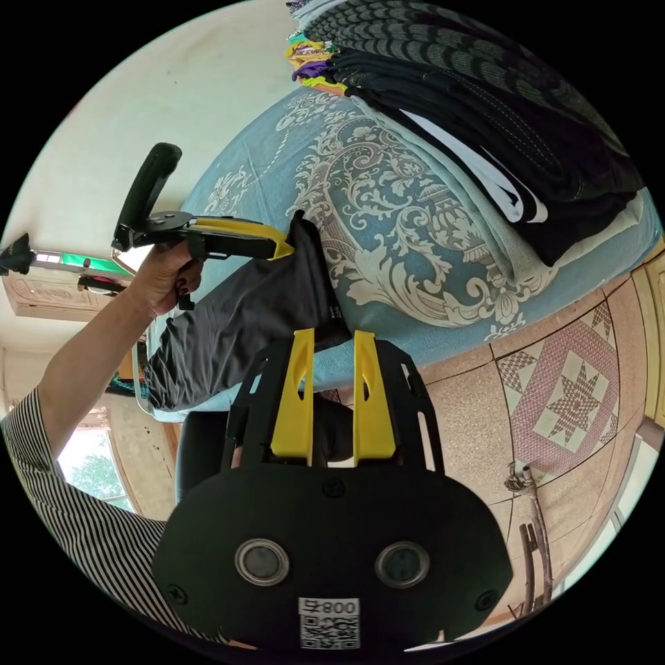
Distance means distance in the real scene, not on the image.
Prompt: What's the spatial distance between the spot at (484, 383) and the spot at (208, 469)?
Response: Around 1084 mm

Prompt: Estimate the distance from the camera to the spot at (297, 291).
Response: Around 295 mm

Prompt: distance from camera to the spot at (208, 469)?
Response: Around 426 mm

Prompt: What's the as-the-crow-flies distance from the spot at (186, 409) to the spot at (294, 255)?
Response: Around 649 mm

Prompt: Report the depth value at the spot at (484, 383).
Response: Around 697 mm

